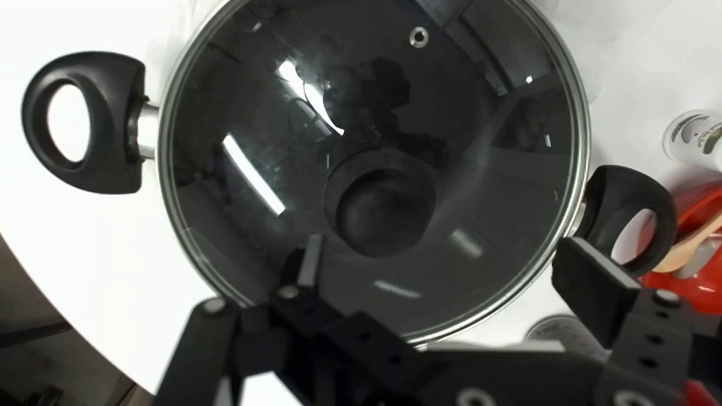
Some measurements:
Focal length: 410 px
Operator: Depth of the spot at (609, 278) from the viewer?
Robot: Around 12.8 cm.
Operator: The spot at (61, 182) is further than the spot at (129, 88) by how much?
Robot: My estimate is 12.1 cm.
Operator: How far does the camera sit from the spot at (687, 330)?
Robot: Looks like 9.5 cm.
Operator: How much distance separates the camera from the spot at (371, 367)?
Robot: Estimated at 8.2 cm.
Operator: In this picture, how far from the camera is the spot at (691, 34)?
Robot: About 31.8 cm.
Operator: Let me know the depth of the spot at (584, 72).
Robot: Roughly 32.6 cm from the viewpoint.
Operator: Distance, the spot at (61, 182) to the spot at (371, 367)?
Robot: Close to 38.2 cm.
